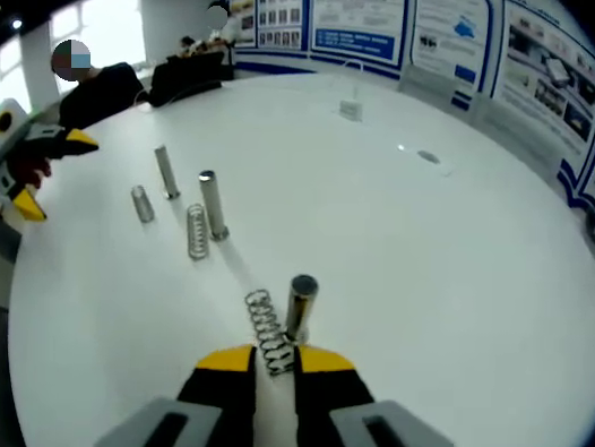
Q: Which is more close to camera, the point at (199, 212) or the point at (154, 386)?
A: The point at (154, 386) is in front.
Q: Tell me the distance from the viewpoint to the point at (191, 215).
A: 20.0 cm or so.
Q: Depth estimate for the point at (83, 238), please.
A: Roughly 16.7 cm from the viewpoint.
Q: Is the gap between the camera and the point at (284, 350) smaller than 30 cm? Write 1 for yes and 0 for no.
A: 1
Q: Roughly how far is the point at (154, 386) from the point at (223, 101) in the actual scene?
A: Just about 55.8 cm.
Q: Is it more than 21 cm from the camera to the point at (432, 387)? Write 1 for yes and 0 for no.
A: 0
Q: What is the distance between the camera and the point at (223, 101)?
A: 48.9 cm from the camera.
